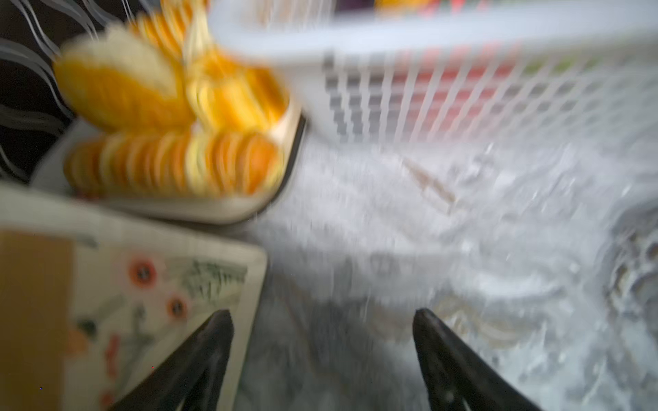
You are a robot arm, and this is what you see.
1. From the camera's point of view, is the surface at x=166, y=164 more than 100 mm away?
Yes
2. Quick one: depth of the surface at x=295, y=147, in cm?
17.4 cm
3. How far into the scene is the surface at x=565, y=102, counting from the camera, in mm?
112 mm
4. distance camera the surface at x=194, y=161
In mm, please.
163 mm
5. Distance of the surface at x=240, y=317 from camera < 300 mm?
Yes
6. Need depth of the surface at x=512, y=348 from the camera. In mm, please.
114 mm
